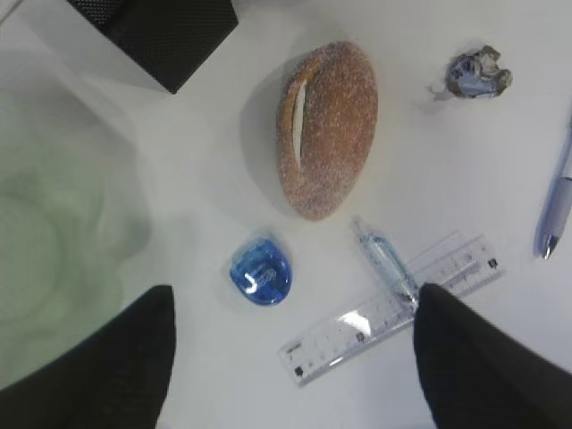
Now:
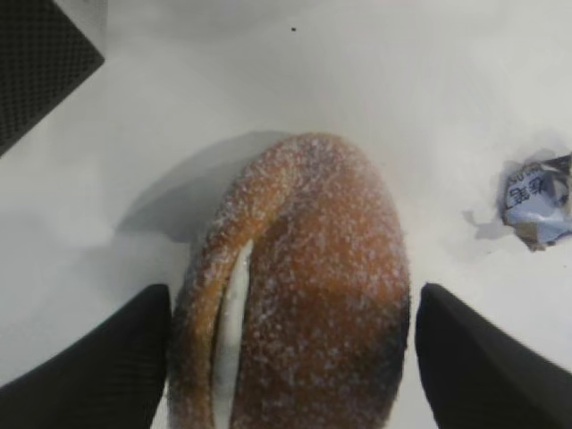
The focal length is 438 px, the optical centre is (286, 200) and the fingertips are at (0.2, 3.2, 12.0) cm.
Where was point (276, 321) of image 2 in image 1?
[315, 104]
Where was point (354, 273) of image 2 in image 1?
[346, 85]
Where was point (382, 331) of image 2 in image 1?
[358, 106]
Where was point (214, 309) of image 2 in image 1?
[292, 104]
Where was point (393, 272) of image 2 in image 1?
[364, 85]
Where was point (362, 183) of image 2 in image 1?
[353, 54]
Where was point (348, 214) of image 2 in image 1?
[345, 64]
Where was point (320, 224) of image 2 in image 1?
[333, 68]
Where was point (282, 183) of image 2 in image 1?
[319, 59]
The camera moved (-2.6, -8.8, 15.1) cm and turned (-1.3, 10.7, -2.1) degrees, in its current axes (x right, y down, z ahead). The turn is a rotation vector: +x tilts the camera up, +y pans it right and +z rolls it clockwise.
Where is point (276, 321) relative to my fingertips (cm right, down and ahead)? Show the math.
Same point in image 1: (315, 104)
Lens distortion: small
Without the rotation = (315, 104) rotated by (1.3, -10.7, 2.1) degrees = (237, 93)
Disparity in y = 93 - 321 = -228 px
Pixels from centre = 93 - 200 = -107 px
Depth = (focal length * move down - pixels from centre * move ahead) / disparity = (438 * (-8.8) - (-107) * 15.1) / (-228) = (-3854.4 - (-1615.7)) / (-228) = -2238.7 / (-228) = 9.8 cm
Right of the camera = (x - centre x) * depth / focal length = (276 - 286) * 9.8 / 438 = -0.2 cm
Down from the camera = (y - centre y) * depth / focal length = (321 - 200) * 9.8 / 438 = 2.7 cm
Offset = (right, down, depth) - fingertips = (-0.2, 2.7, 9.8) - (0.2, 3.2, 12.0) = (-0.4, -0.5, -2.2) cm
Would the fingertips close on that exact spot? maybe
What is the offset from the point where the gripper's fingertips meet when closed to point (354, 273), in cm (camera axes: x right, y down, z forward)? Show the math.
Same point in image 1: (346, 85)
Lens distortion: small
Without the rotation = (346, 85) rotated by (1.3, -10.7, 2.1) degrees = (268, 76)
Disparity in y = 76 - 273 = -197 px
Pixels from centre = 76 - 200 = -124 px
Depth = (focal length * move down - pixels from centre * move ahead) / disparity = (438 * (-8.8) - (-124) * 15.1) / (-197) = (-3854.4 - (-1872.4)) / (-197) = -1982 / (-197) = 10.1 cm
Right of the camera = (x - centre x) * depth / focal length = (354 - 286) * 10.1 / 438 = 1.6 cm
Down from the camera = (y - centre y) * depth / focal length = (273 - 200) * 10.1 / 438 = 1.7 cm
Offset = (right, down, depth) - fingertips = (1.6, 1.7, 10.1) - (0.2, 3.2, 12.0) = (1.4, -1.5, -1.9) cm
Would the fingertips close on that exact spot? no
